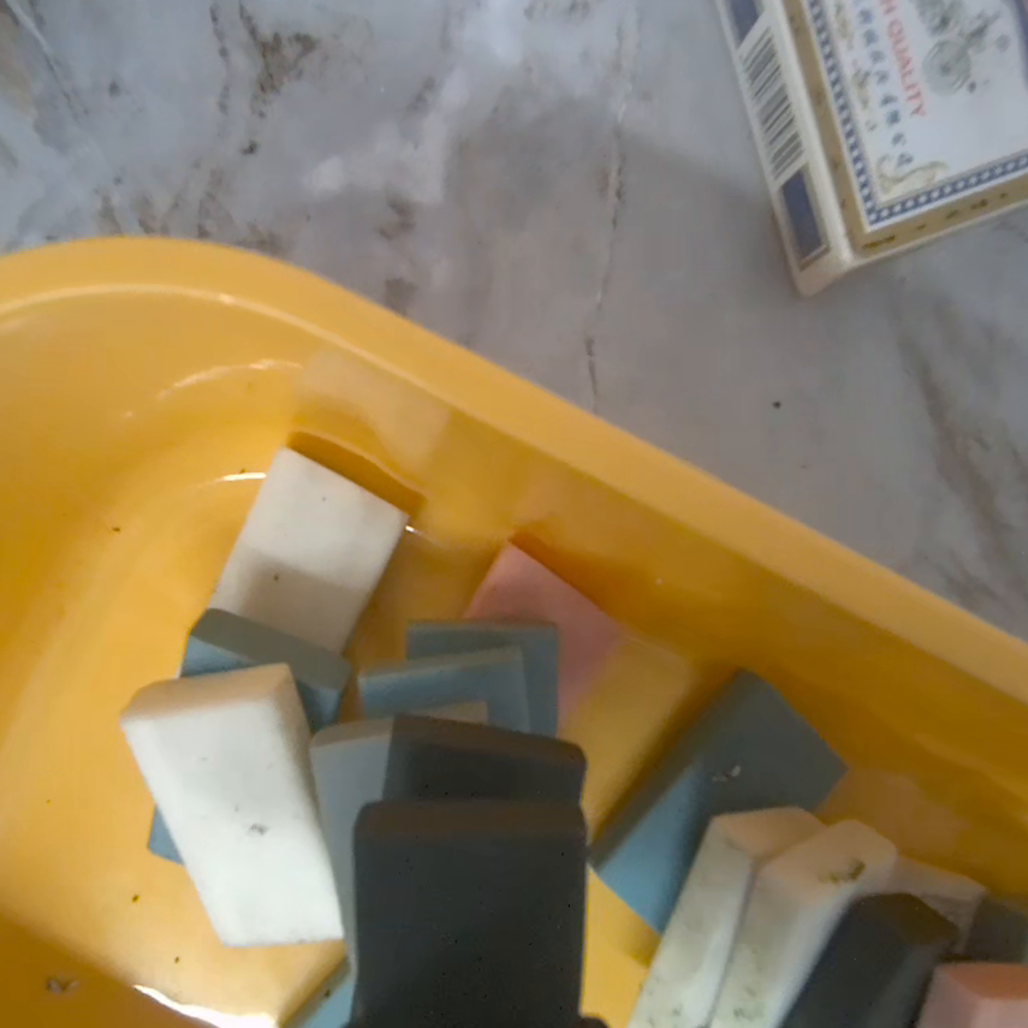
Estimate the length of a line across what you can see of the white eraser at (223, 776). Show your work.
True size ≈ 4.4 cm
Opposite edges: (205, 676), (254, 945)
Size in the image = sqrt((254 - 205)^2 + (945 - 676)^2) = 273 px
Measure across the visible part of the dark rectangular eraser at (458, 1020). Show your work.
True size ≈ 2.3 cm
Opposite edges: (356, 1018), (575, 1024)
Size in the image = sqrt((575 - 356)^2 + (1024 - 1018)^2) = 219 px
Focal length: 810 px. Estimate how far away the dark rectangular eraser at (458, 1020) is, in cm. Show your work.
Distance from the camera = focal length * true size / size in the image = 810 * 2.3 / 219 = 8.5 cm
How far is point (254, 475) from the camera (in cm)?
14.4
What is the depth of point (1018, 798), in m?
0.150
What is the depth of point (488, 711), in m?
0.118
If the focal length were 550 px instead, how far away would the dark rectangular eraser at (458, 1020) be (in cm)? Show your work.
Distance from the camera = focal length * true size / size in the image = 550 * 2.3 / 219 = 5.8 cm
